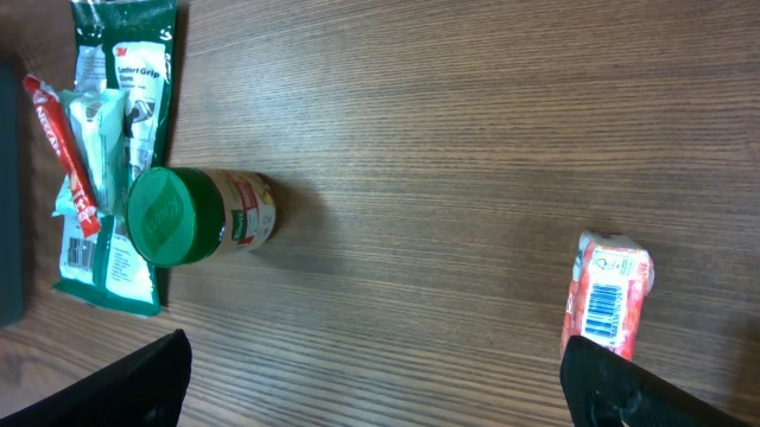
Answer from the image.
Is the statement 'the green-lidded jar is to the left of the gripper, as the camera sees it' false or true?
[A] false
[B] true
[B] true
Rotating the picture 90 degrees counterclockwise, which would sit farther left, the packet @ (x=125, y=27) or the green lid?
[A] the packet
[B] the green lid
[A] the packet
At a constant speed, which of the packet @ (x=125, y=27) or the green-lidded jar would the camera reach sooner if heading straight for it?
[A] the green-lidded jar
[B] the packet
[A] the green-lidded jar
